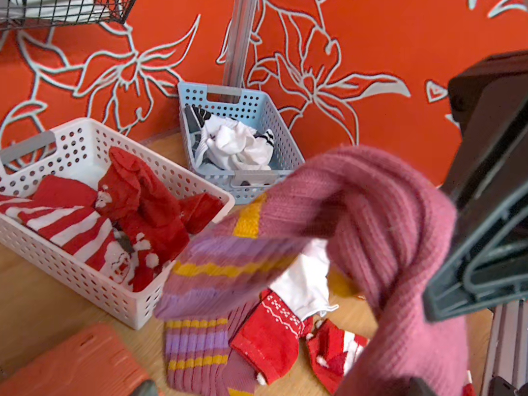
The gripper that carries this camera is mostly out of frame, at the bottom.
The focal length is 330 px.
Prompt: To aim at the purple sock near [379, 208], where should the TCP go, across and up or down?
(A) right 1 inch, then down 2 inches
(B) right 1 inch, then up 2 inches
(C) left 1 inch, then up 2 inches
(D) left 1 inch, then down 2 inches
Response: B

